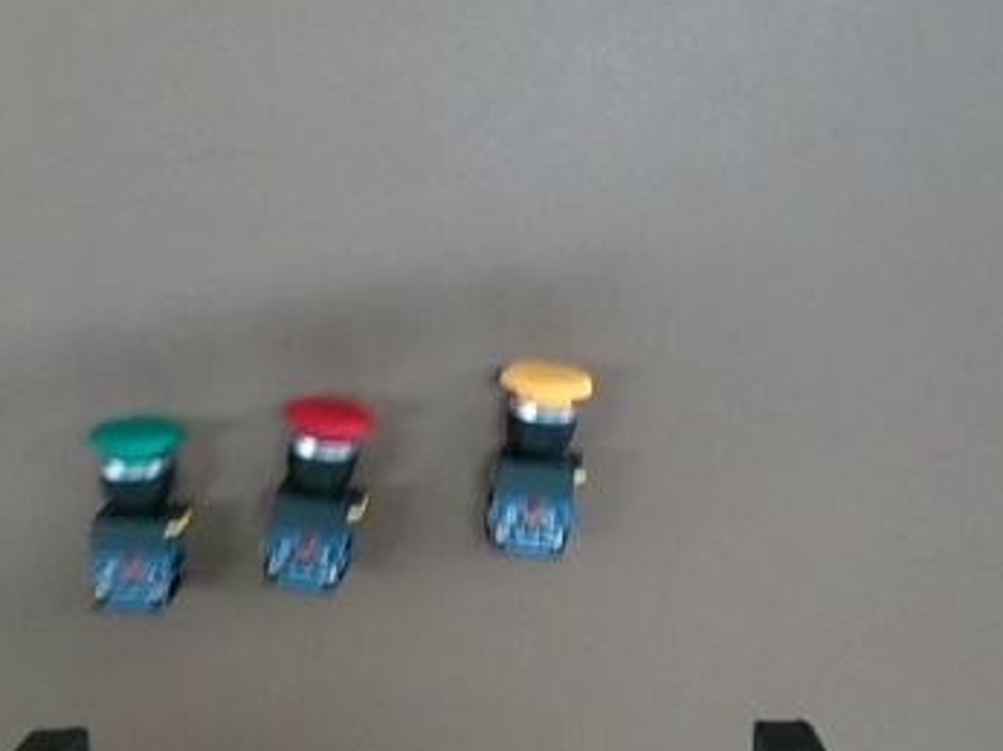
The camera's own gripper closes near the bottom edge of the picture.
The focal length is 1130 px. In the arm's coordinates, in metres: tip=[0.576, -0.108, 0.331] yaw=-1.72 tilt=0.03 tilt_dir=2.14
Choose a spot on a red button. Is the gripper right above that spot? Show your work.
Red button: at (331, 418)
Spot straight below the gripper: (479, 371)
Offset right in the image ≈ -0.062 m
Offset up in the image ≈ -0.015 m
Image right, in the arm's axes = (cos(yaw), sin(yaw)) = (cos(-1.72), sin(-1.72)) = (-0.149, -0.989)
Image up, in the arm's axes = (-sin(yaw), cos(yaw)) = (0.989, -0.149)
Move = offset right × image right + offset up × image up = -0.062 × (-0.149, -0.989) + (-0.015) × (0.989, -0.149) = (-0.006, 0.064) m
New position = tip + move = (0.576, -0.108) + (-0.006, 0.064) = (0.570, -0.044) m
Length of the move = √((-0.006)² + 0.064²) = 0.064 m
Lined up (within 0.02 m)? 0.064 ≥ 0.02, so no
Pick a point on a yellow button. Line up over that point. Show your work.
Yellow button: at (543, 381)
Spot straight below the gripper: (479, 371)
Offset right in the image ≈ 0.027 m
Offset up in the image ≈ -0.001 m
Image right, in the arm's axes = (cos(yaw), sin(yaw)) = (cos(-1.72), sin(-1.72)) = (-0.149, -0.989)
Image up, in the arm's axes = (-sin(yaw), cos(yaw)) = (0.989, -0.149)
Move = offset right × image right + offset up × image up = 0.027 × (-0.149, -0.989) + (-0.001) × (0.989, -0.149) = (-0.005, -0.027) m
New position = tip + move = (0.576, -0.108) + (-0.005, -0.027) = (0.571, -0.135) m
Length of the move = √((-0.005)² + (-0.027)²) = 0.027 m
Lined up to begin with (within 0.02 m)? 0.027 ≥ 0.02, so no
